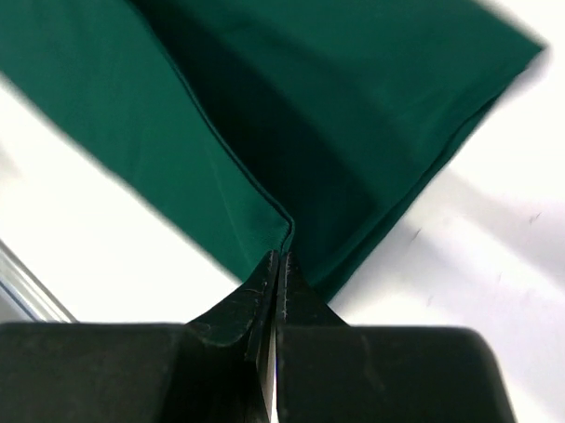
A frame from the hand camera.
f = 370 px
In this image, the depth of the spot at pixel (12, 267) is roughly 19.9 in.
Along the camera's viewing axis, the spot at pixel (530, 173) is 6.8 in out.
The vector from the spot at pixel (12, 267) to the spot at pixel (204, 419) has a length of 23.1 in.
